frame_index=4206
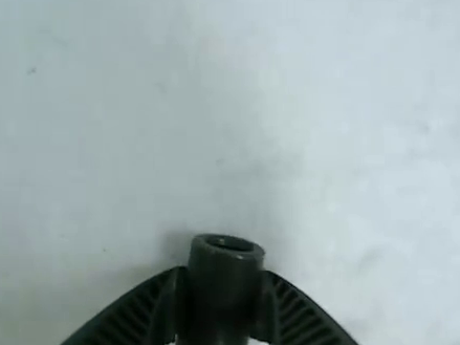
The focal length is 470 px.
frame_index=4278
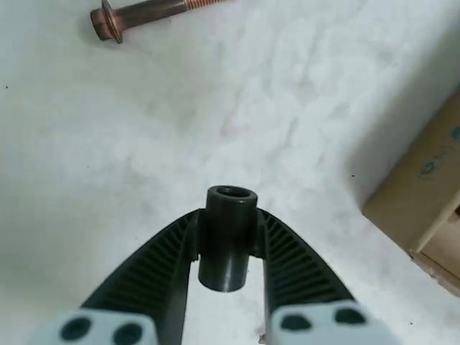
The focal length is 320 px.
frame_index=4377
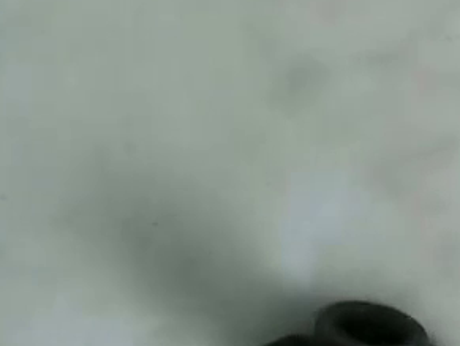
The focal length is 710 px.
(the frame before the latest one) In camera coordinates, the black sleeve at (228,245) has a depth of 123 mm.
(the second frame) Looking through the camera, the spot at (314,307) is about 79 mm away.
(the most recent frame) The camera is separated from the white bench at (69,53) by 102 mm.
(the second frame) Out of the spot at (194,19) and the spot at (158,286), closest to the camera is the spot at (158,286).
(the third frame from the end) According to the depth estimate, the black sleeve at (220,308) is 113 mm from the camera.
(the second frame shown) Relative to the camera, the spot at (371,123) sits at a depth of 182 mm.
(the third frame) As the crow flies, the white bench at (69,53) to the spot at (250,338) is 49 mm.
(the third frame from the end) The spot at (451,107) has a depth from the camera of 126 mm.
